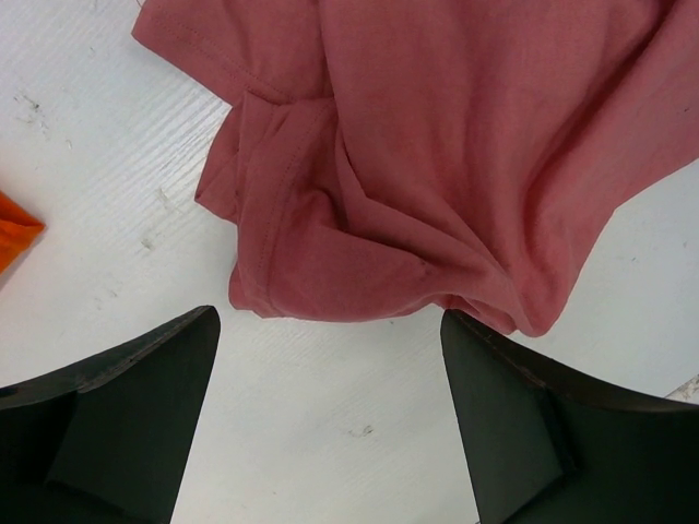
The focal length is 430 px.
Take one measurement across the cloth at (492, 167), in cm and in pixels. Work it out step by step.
True size ≈ 26.8 cm
Edges: (205, 167), (679, 167)
Size in the image = 679 − 205 = 474 px
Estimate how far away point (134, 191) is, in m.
0.23
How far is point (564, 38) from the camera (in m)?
0.17
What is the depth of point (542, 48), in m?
0.17
